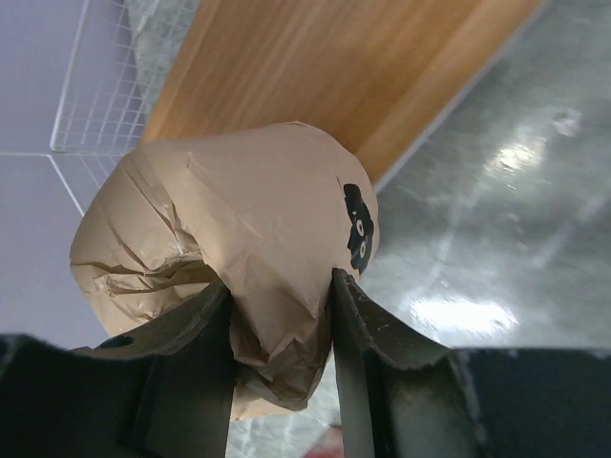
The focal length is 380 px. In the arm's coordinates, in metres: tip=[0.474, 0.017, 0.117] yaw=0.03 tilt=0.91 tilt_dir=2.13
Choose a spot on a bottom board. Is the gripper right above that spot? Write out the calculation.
Bottom board: pixel (314, 68)
Where the gripper would land: (384, 243)
Error right in the picture ≈ -0.043 m
Error up in the picture ≈ 0.106 m
Picture right, in the arm's axes = (cos(yaw), sin(yaw)) = (cos(0.03), sin(0.03)) = (1.000, 0.030)
Picture up, in the arm's axes = (-sin(yaw), cos(yaw)) = (-0.030, 1.000)
Move = error right × picture right + error up × picture up = -0.043 × (1.000, 0.030) + 0.106 × (-0.030, 1.000) = (-0.046, 0.105) m
Goal = tip + move = (0.474, 0.017) + (-0.046, 0.105) = (0.428, 0.122) m
Length of the move = √((-0.046)² + 0.105²) = 0.115 m
Lined up (within 0.02 m)? 0.115 ≥ 0.02, so no
